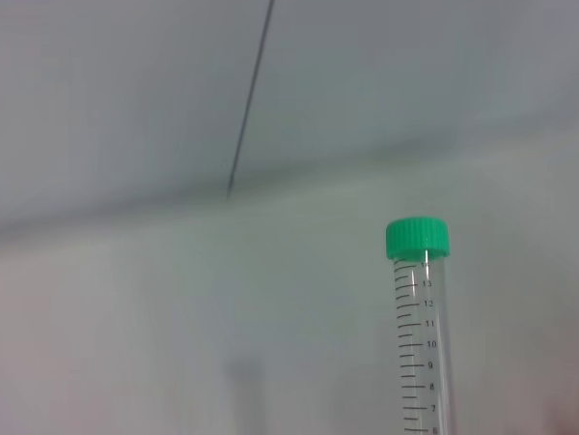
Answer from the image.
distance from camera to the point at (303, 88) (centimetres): 37.5
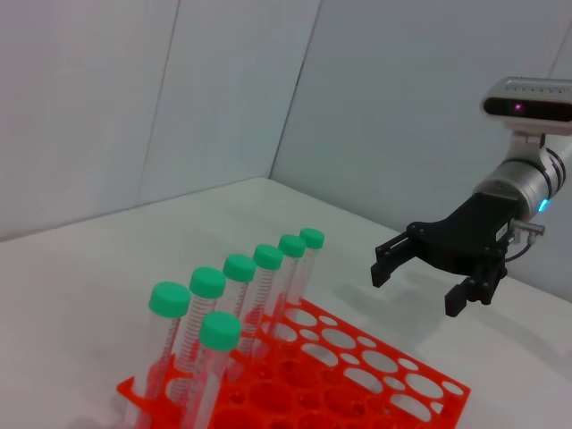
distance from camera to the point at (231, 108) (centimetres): 81.7
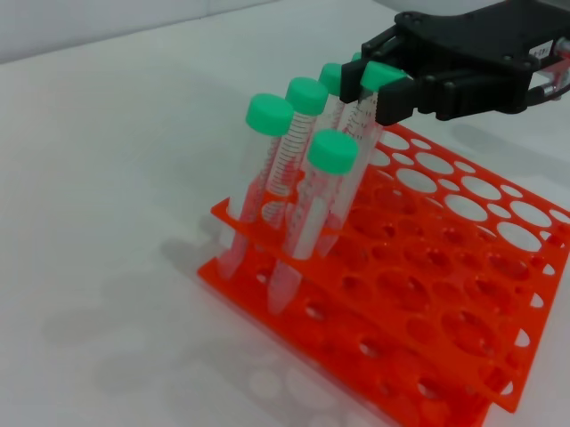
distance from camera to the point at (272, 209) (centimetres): 29.3
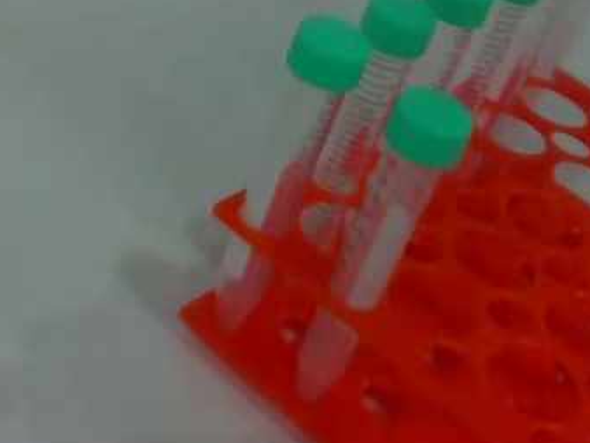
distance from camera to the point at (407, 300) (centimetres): 32.2
